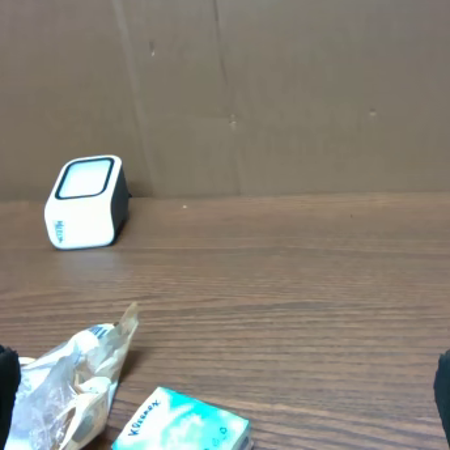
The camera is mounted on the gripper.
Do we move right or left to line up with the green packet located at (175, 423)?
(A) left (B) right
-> A
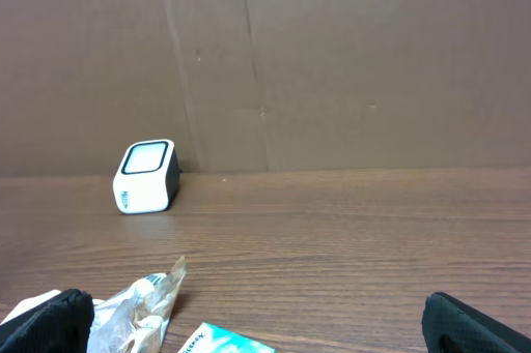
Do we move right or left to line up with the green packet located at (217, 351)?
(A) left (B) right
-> A
